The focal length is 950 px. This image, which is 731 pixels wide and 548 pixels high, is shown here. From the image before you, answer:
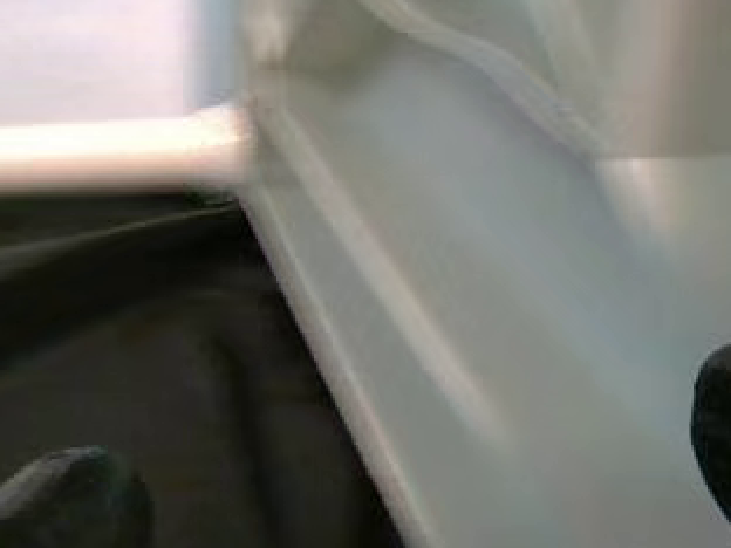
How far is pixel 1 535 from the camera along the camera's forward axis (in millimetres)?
73

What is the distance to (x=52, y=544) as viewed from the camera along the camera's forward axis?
77mm

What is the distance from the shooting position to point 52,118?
0.556 meters

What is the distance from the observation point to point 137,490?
10.0 centimetres
